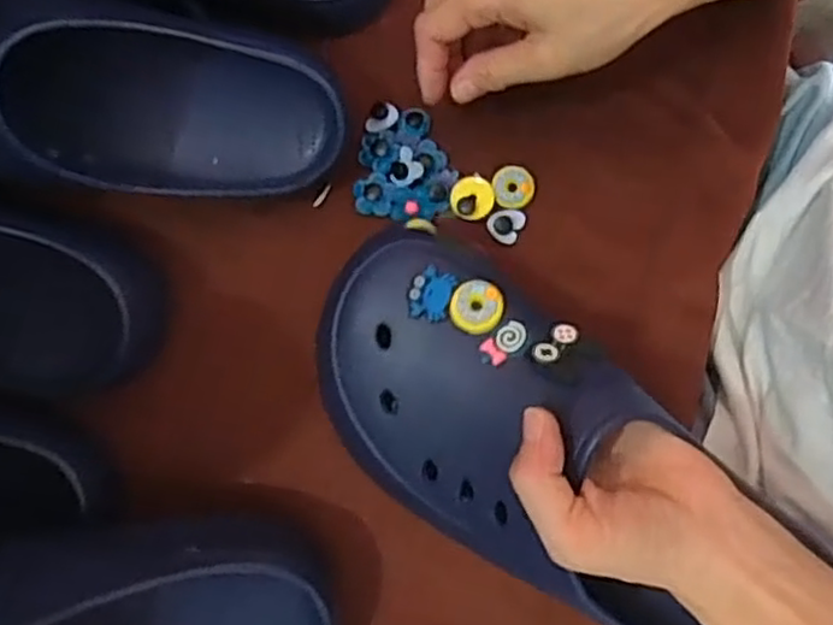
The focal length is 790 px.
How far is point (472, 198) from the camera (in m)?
0.441
